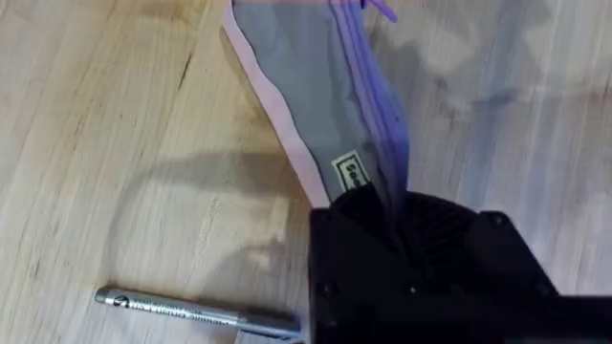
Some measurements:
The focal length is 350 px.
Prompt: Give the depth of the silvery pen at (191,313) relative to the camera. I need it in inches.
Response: 9.5 in

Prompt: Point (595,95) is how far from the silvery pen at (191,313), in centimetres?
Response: 36.7 cm

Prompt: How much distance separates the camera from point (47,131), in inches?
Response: 9.9 in

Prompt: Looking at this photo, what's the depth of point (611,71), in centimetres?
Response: 29.8 cm

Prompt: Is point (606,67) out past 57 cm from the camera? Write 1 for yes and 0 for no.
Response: 0

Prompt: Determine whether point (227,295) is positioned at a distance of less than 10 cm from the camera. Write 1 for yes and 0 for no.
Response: 0

